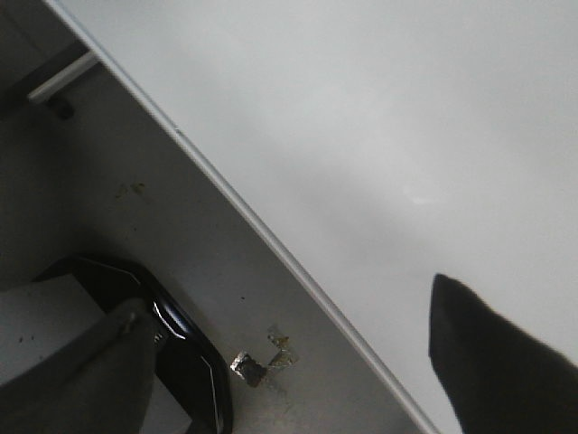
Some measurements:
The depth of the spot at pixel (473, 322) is 9.2 cm.
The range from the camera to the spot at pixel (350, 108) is 31.3 cm.
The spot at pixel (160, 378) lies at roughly 87.5 cm from the camera.
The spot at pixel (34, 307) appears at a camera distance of 72.4 cm.
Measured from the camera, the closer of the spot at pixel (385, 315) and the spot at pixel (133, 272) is the spot at pixel (385, 315).
